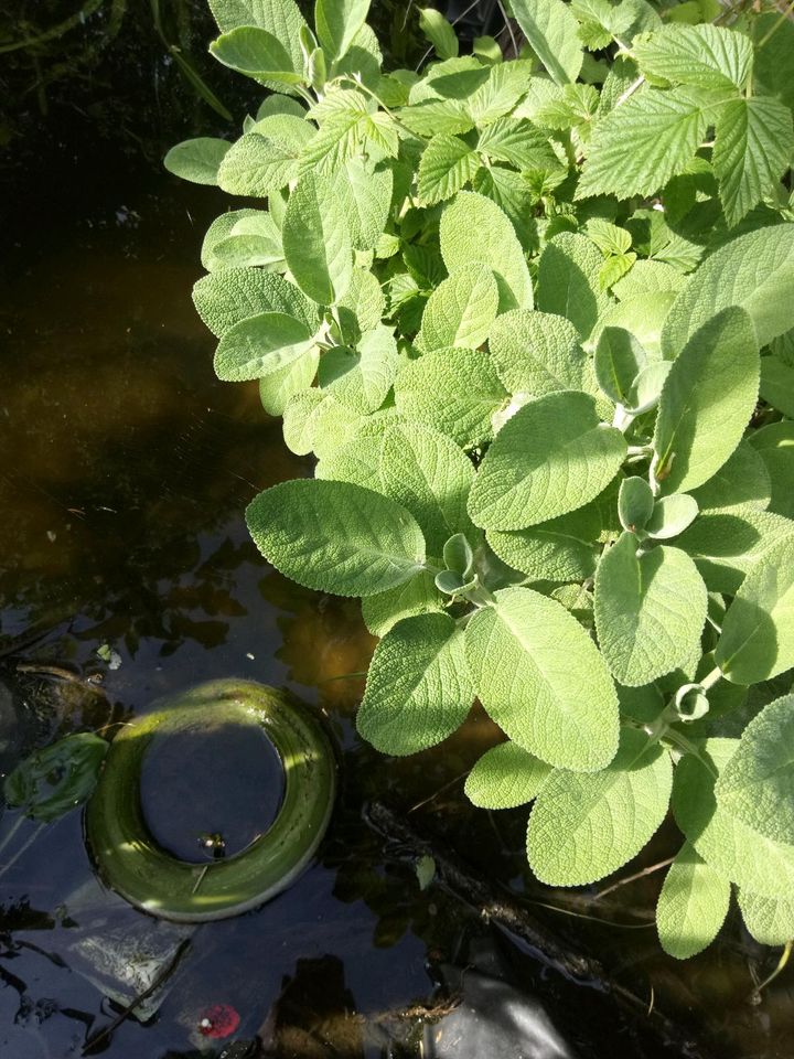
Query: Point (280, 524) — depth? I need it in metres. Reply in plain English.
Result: 0.369 meters.
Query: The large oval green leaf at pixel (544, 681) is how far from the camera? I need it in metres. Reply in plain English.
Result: 0.370 meters.
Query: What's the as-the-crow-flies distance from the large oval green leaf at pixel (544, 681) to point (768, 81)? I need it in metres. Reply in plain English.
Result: 0.280 meters
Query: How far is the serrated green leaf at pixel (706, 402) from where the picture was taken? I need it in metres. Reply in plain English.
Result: Maybe 0.368 meters.
